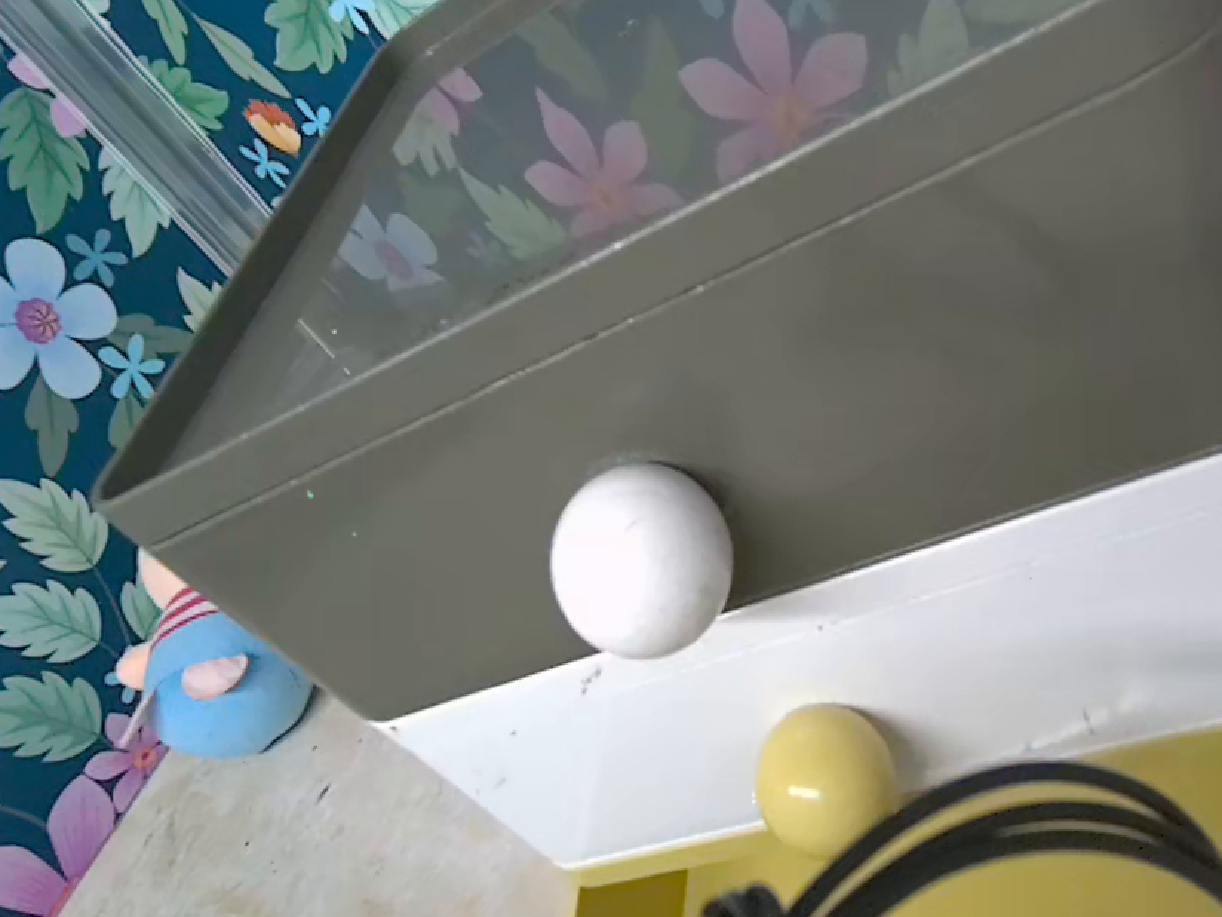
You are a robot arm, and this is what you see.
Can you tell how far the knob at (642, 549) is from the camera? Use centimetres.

14.8 centimetres

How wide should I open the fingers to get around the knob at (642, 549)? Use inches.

1.1 inches

